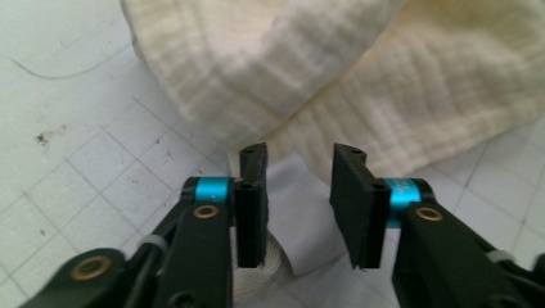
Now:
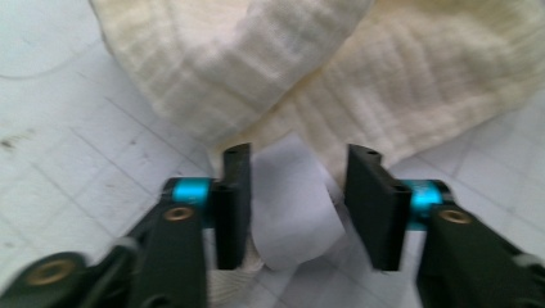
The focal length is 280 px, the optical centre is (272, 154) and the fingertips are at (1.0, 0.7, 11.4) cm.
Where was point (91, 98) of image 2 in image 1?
[120, 98]
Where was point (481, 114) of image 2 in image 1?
[495, 127]
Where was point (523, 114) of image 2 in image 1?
[537, 129]
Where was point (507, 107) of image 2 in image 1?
[520, 121]
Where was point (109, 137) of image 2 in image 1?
[136, 136]
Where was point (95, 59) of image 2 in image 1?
[124, 62]
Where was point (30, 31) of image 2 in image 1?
[66, 34]
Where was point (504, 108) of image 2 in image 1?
[517, 122]
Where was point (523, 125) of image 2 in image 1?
[537, 138]
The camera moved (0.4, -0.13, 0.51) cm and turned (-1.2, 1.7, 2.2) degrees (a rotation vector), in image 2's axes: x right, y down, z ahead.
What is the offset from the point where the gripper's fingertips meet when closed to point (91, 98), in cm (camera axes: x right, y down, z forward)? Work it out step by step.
In image 1: (120, 98)
Lens distortion: small
Corrected for the turn = (120, 98) rotated by (1.2, -1.7, -2.2) degrees = (106, 97)
Disparity in x = 106 - 91 = 15 px
Pixels from centre = 106 - 272 = -166 px
Depth = (focal length * move right - pixels from centre * move ahead) / disparity = (280 * 0.4 - (-166) * 0.51) / 15 = (112 - (-84.66)) / 15 = 196.66 / 15 = 13.1 cm
Right of the camera ≈ -8.6 cm
Down from the camera ≈ -2.7 cm
Offset = (right, down, depth) - fingertips = (-8.6, -2.7, 13.1) - (1.0, 0.7, 11.4) = (-9.6, -3.4, 1.7) cm
Would the fingertips close on that exact spot? no
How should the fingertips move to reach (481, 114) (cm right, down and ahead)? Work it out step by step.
In image 1: (495, 127)
Lens distortion: small
Corrected for the turn = (495, 127) rotated by (1.2, -1.7, -2.2) degrees = (481, 114)
Disparity in x = 481 - 481 = 0 px, too small to triangulate
Depth by eye ≈ 10.8 cm
Right of the camera = (x - centre x) * depth / focal length = (481 - 272) * 10.8 / 280 = 8.1 cm
Down from the camera = (y - centre y) * depth / focal length = (114 - 154) * 10.8 / 280 = -1.5 cm
Offset = (right, down, depth) - fingertips = (8.1, -1.5, 10.8) - (1.0, 0.7, 11.4) = (7.1, -2.2, -0.6) cm
Would the fingertips close on that exact spot? no
